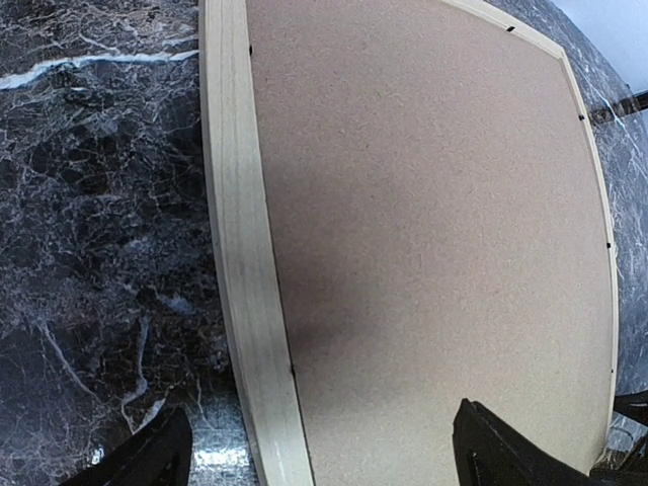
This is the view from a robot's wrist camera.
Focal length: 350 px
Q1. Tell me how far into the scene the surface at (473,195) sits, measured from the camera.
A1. 7.5 inches

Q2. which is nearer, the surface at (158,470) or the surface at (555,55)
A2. the surface at (158,470)

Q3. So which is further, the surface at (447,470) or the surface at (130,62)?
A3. the surface at (447,470)

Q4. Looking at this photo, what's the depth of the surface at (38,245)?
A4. 4.2 inches

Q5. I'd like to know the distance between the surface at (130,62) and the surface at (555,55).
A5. 15.3 inches

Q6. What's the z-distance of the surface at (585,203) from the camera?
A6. 9.9 inches

